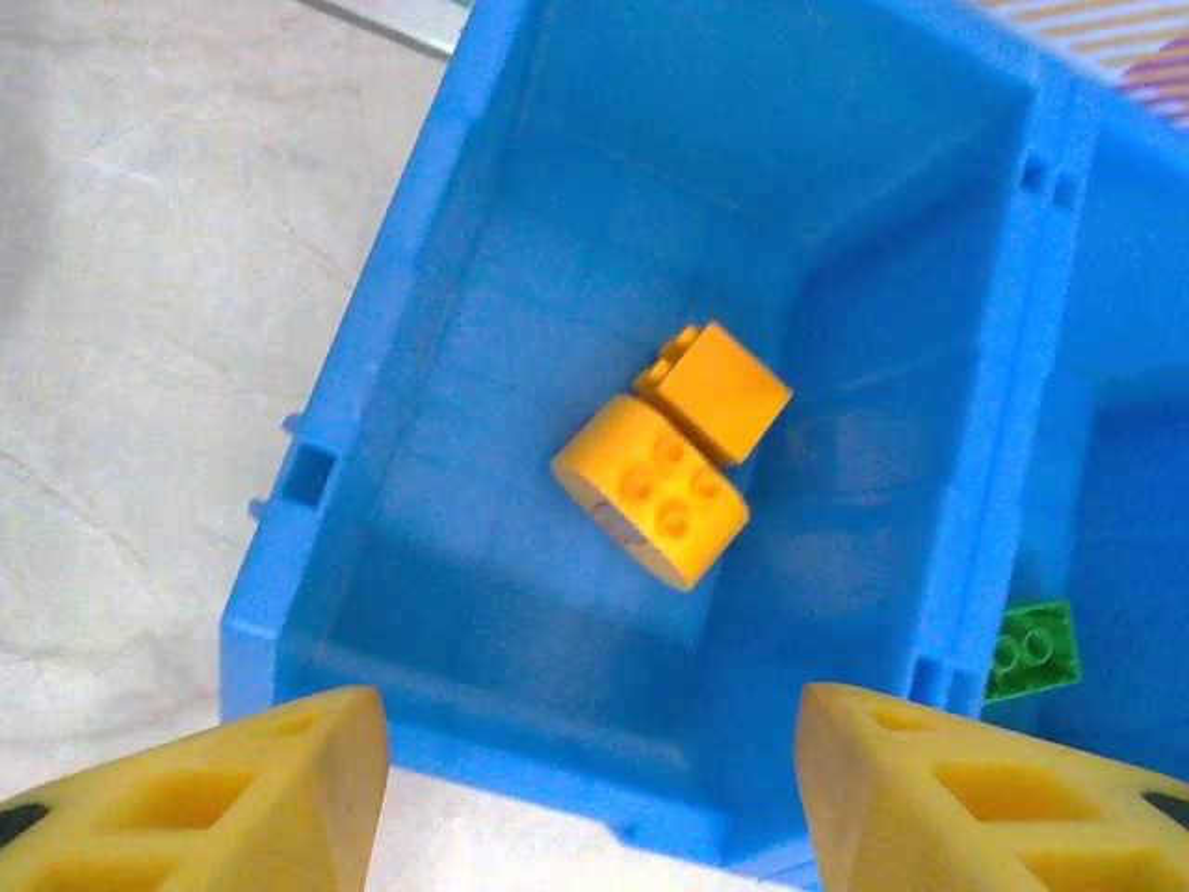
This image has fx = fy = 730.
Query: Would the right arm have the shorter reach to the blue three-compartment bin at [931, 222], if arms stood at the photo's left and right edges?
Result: yes
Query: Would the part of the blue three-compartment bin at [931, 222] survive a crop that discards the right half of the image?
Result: no
